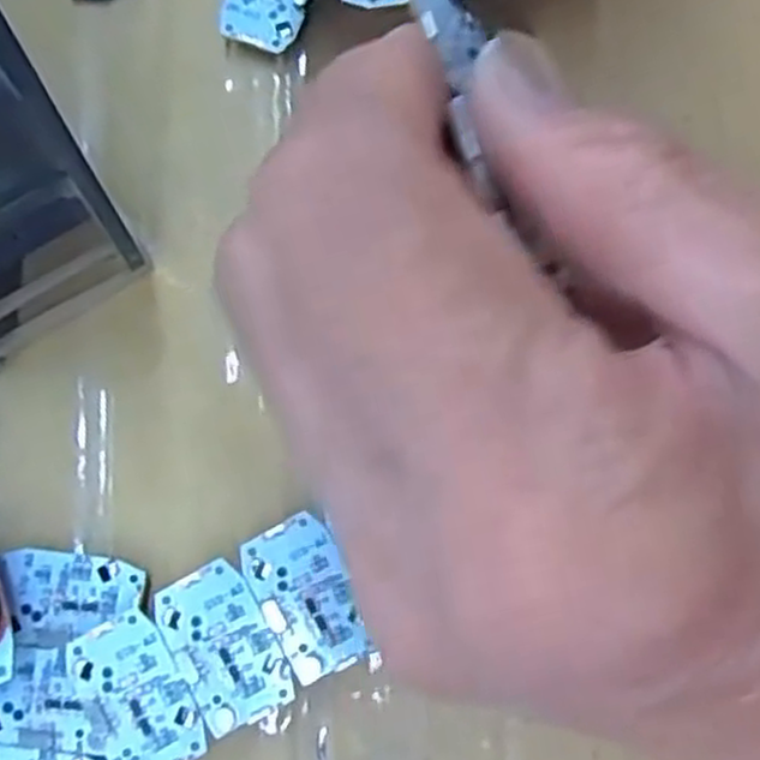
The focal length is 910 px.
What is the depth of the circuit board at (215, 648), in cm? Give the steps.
Edges: (189, 574), (260, 720)
Actual span ≈ 3.0 cm
Span in the image = sqrt((260 - 189)^2 + (720 - 574)^2) = 162 px
Depth = focal length * actual span / span in the image = 910 * 3.0 / 162 = 16.9 cm
